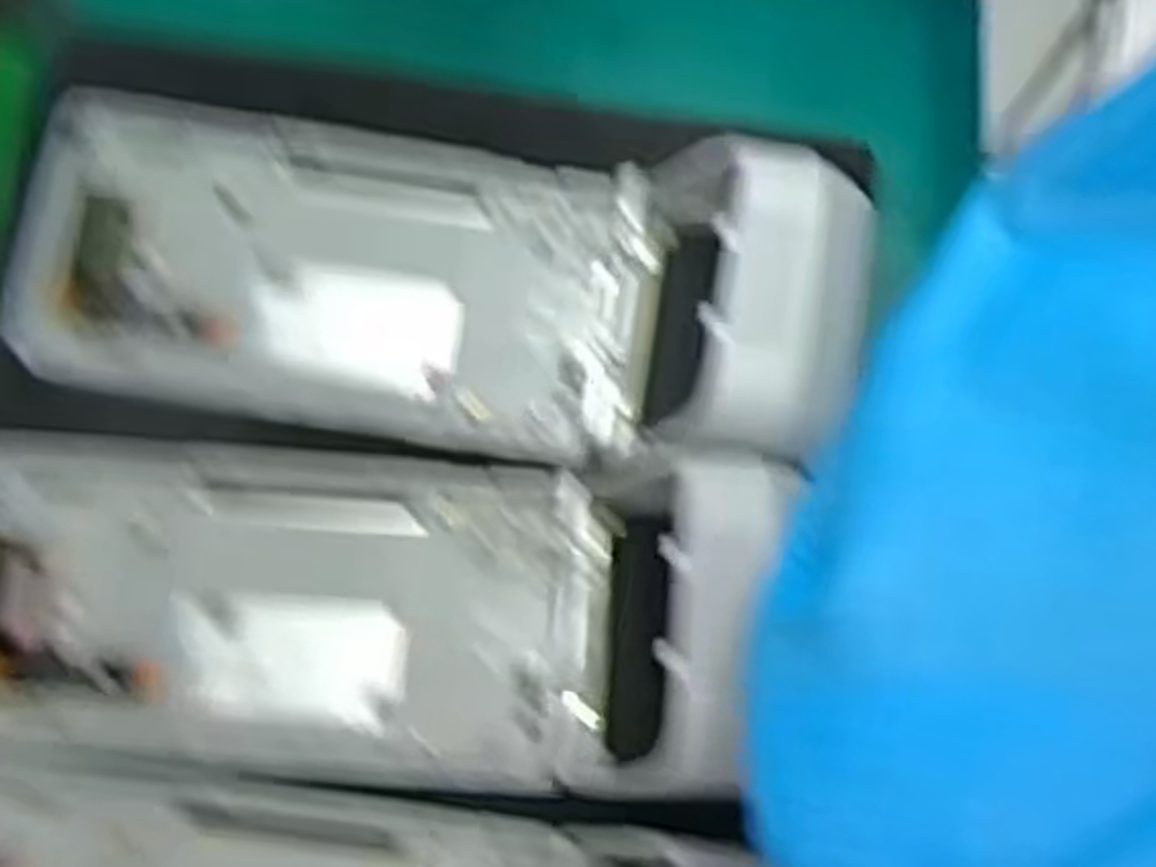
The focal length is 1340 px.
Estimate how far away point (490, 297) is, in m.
0.34
